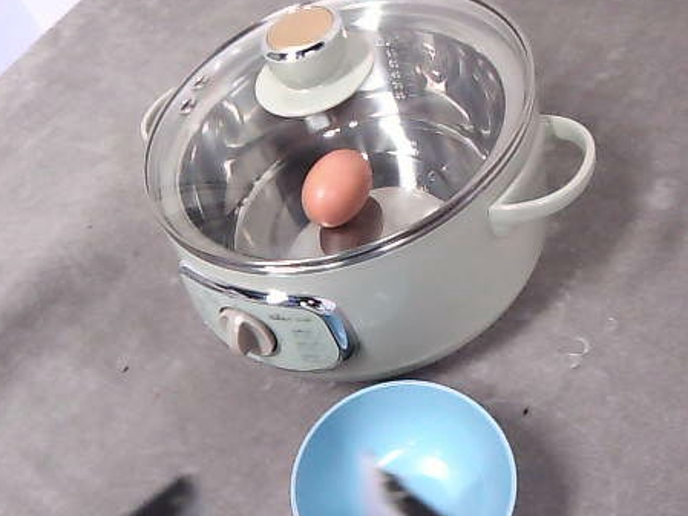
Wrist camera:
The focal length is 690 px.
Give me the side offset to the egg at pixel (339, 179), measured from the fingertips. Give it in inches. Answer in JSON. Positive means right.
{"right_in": 1.4}
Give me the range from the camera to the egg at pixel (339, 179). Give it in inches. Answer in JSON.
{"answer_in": 17.9}
